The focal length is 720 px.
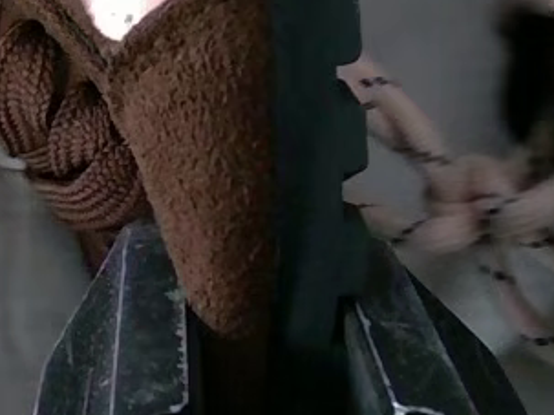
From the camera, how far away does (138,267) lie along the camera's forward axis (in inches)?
2.87

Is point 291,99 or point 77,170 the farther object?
point 77,170

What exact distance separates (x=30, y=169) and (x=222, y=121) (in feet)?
0.134

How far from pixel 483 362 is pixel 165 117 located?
3.7 cm

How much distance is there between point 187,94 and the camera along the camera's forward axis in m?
0.065

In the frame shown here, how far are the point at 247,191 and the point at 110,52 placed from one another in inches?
0.76

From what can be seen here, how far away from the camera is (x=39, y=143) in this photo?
92mm

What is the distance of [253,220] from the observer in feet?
0.216

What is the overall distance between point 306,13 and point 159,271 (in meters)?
0.029

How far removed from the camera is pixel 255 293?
68 millimetres

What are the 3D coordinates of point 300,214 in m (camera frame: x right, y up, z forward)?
(0.002, -0.001, 0.067)

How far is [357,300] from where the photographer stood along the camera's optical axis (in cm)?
7.2

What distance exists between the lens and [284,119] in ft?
0.214

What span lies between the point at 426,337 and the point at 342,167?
0.018 metres

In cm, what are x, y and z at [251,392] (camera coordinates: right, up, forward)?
(-0.3, -1.8, 7.1)

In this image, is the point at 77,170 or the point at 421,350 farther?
the point at 77,170

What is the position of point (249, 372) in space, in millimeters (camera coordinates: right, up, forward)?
(-3, -16, 70)

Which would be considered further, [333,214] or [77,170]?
[77,170]

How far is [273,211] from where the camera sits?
0.217 feet

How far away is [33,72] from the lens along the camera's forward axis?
0.290ft
